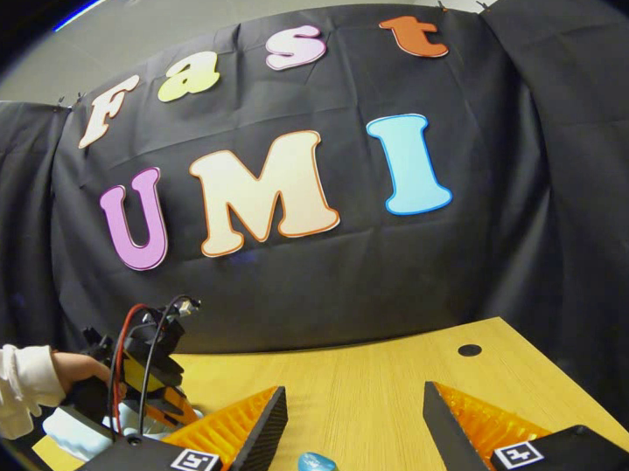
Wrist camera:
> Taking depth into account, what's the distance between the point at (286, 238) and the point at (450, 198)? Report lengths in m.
about 0.437 metres
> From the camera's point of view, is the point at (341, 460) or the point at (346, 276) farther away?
the point at (346, 276)
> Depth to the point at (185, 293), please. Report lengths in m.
about 0.764 metres
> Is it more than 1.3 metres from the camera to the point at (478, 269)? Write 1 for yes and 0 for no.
0
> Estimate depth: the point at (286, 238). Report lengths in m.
about 0.719 metres
